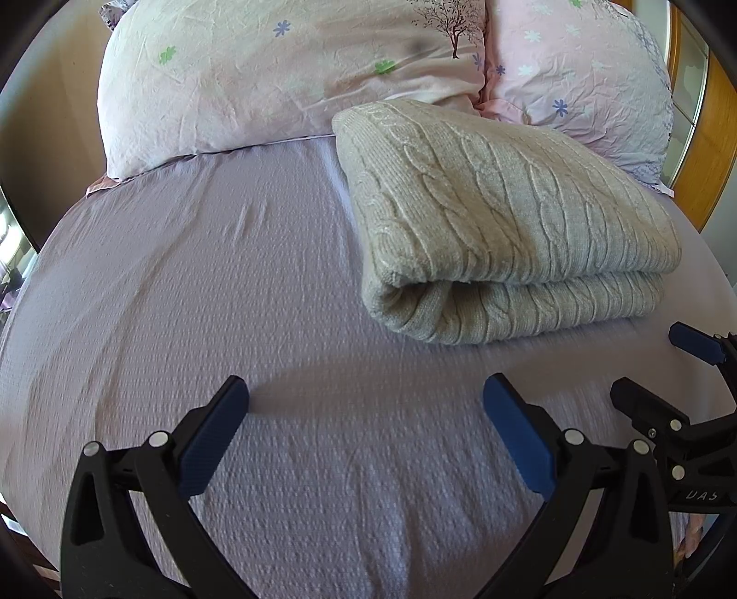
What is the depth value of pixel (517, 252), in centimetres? 9.7 cm
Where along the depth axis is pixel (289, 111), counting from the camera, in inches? 9.1 in
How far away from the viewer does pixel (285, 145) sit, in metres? 0.257 m
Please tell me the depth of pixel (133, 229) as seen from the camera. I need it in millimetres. 185 mm
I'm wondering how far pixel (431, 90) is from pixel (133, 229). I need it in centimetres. 32.4 cm
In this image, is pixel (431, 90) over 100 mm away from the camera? Yes
